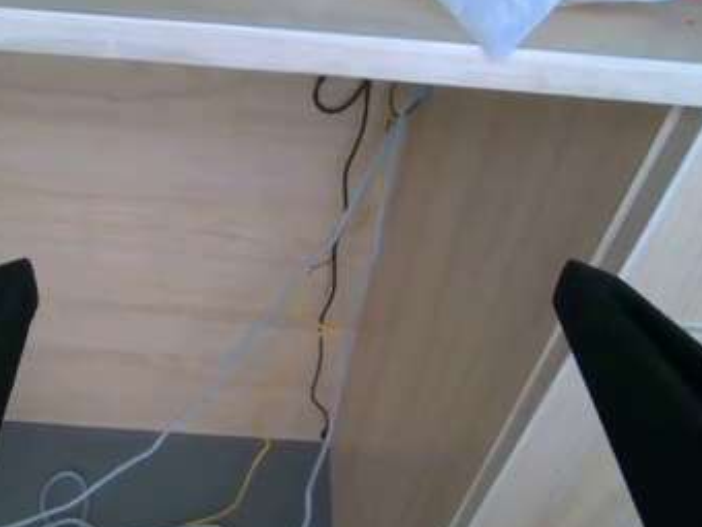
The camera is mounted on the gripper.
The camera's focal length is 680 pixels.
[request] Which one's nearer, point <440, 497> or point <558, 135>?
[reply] It looks like point <558, 135> is nearer.
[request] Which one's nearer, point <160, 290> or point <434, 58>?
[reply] It looks like point <434, 58> is nearer.
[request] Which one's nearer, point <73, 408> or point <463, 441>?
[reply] It looks like point <463, 441> is nearer.
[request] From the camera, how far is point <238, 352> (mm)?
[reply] Estimated at 1096 mm.
